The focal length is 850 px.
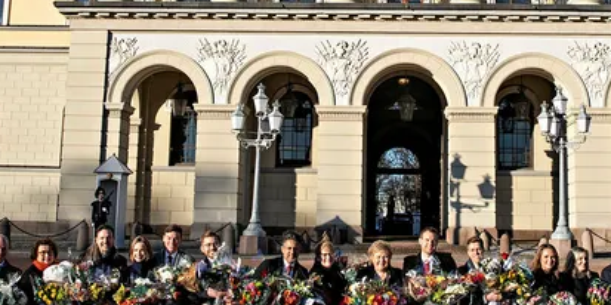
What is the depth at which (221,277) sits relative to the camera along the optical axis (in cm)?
736

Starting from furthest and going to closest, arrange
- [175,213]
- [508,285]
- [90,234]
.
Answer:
[175,213] → [90,234] → [508,285]

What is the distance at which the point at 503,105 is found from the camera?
28.1 meters

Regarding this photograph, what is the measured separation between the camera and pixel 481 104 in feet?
81.4

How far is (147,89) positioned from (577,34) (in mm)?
14011

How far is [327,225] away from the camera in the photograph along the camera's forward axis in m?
24.6

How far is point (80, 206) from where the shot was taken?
82.8 feet

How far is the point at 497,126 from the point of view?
2809 cm

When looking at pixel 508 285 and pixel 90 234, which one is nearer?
pixel 508 285

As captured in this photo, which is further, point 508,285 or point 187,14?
point 187,14

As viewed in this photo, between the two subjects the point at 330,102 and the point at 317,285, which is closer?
the point at 317,285

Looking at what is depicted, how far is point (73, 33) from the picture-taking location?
2607cm

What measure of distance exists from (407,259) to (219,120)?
60.5 feet

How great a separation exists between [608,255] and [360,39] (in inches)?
368

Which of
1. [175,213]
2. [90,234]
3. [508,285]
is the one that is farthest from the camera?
[175,213]

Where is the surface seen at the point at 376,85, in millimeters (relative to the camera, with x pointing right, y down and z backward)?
(2176, -2060, -25548)

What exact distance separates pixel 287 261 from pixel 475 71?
1848 cm

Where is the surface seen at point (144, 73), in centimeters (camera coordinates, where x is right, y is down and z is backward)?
(-490, -244, -2601)

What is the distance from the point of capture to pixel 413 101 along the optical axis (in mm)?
28442

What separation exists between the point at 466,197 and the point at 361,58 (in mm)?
5143

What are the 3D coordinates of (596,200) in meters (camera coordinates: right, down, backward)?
(8.51, 1.39, -24.40)

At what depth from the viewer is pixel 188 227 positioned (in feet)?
91.0

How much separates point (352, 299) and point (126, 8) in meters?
20.4
